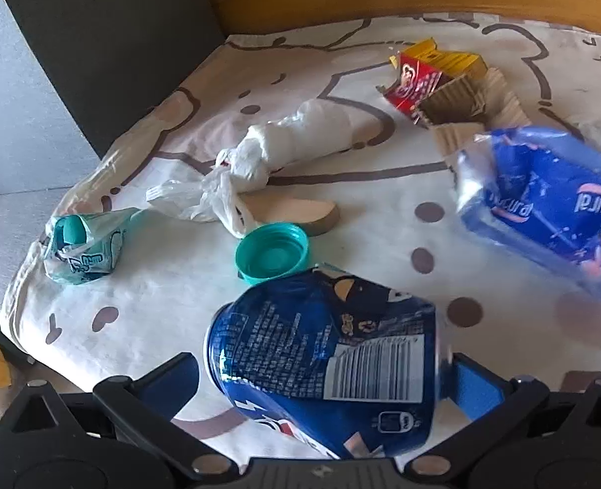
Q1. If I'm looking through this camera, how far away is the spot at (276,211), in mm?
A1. Roughly 271 mm

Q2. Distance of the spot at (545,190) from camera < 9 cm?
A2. No

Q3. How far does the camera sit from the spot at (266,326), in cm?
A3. Roughly 15.0 cm

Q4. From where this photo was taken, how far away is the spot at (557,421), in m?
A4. Roughly 0.073 m

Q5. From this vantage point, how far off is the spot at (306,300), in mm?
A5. Roughly 156 mm

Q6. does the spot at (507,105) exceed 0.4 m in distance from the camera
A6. No

